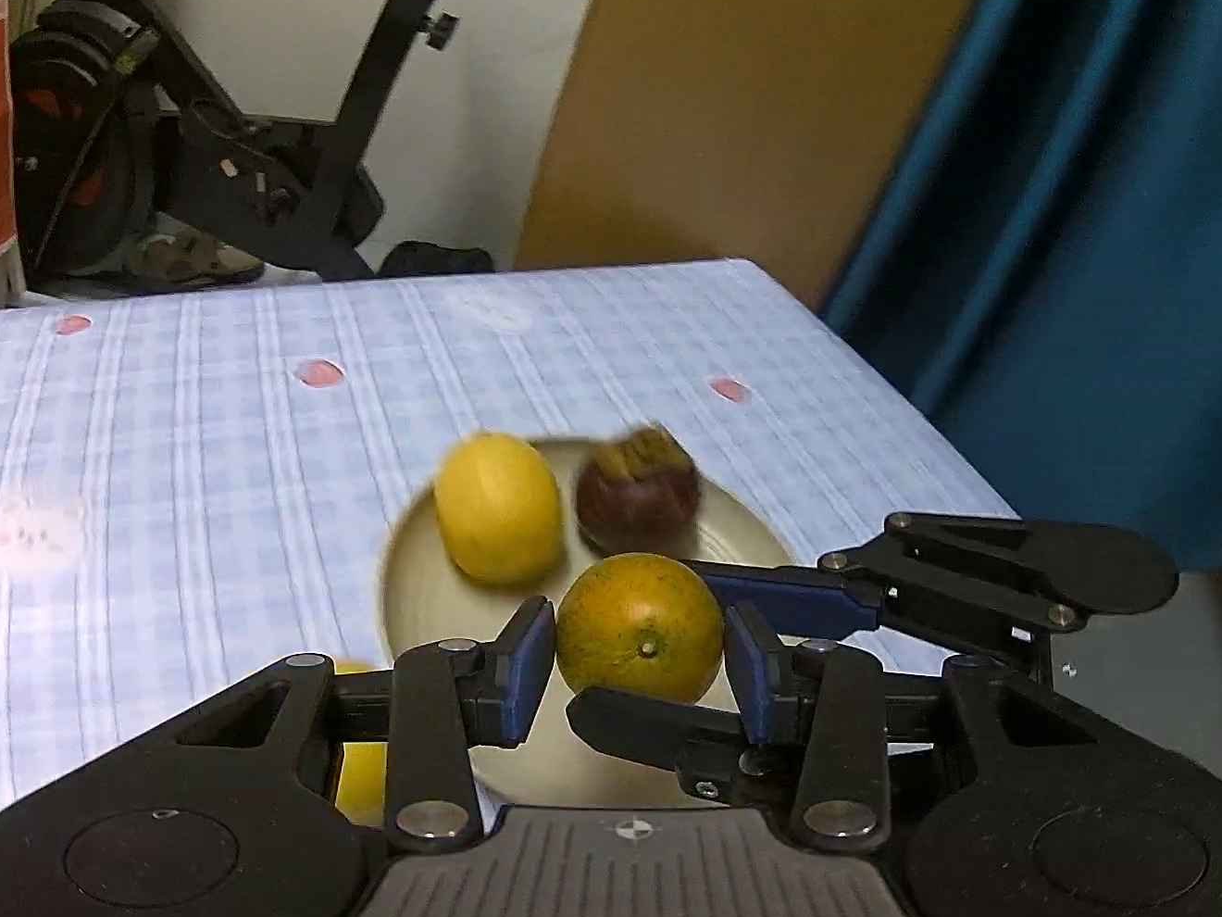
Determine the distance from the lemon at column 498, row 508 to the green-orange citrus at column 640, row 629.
12.8 centimetres
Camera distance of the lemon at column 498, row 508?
26.3 centimetres
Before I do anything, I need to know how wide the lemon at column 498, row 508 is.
5.1 centimetres
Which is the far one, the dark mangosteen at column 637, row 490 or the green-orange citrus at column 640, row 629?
the dark mangosteen
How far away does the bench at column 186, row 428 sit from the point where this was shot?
29.5 centimetres
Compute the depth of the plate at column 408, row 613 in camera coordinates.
26.0 centimetres
